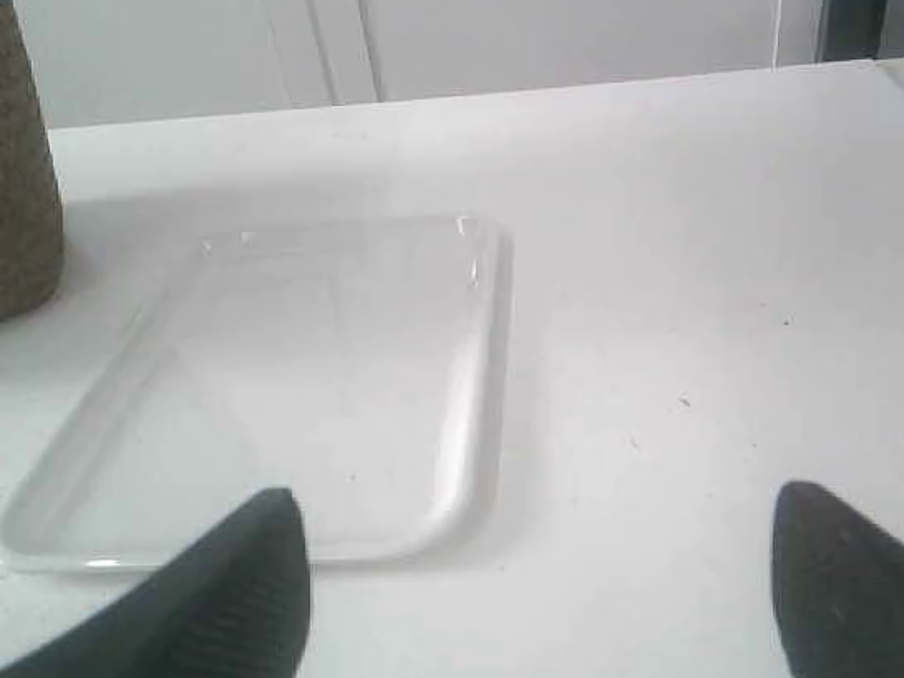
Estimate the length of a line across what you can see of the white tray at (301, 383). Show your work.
True size ≈ 20.2 cm
Edges: (82, 398), (501, 389)
Size in pixels = √((501 − 82)² + (398 − 389)²) = 419 px
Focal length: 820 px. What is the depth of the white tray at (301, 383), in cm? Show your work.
Distance = focal length × true size / size in pixels = 820 × 20.2 / 419 = 39.5 cm
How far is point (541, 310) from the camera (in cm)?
43.2
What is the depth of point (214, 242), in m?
0.519
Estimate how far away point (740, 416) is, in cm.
35.3
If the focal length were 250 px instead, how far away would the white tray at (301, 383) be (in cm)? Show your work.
Distance = focal length × true size / size in pixels = 250 × 20.2 / 419 = 12.1 cm
